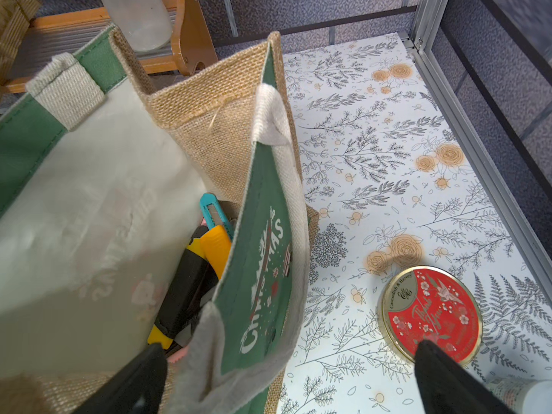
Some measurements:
how far away is the red round tin @ (432, 314) from the camera in this shot
I need it in centimetres. Answer in JSON.
Answer:
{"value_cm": 26}
how far away is the yellow art knife @ (217, 246) from the camera in this shot
I need it in centimetres. Answer in JSON.
Answer:
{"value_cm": 32}
how far away is the surface at (73, 95) from the camera in this shot
I need it in centimetres. Answer in JSON.
Answer:
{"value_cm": 19}
how far away is the surface at (517, 267) from the camera in this shot
I need it in centimetres. Answer in JSON.
Answer:
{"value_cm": 31}
how far away is the surface at (306, 19) from the camera in this shot
I need it in centimetres. Answer in JSON.
Answer:
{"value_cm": 54}
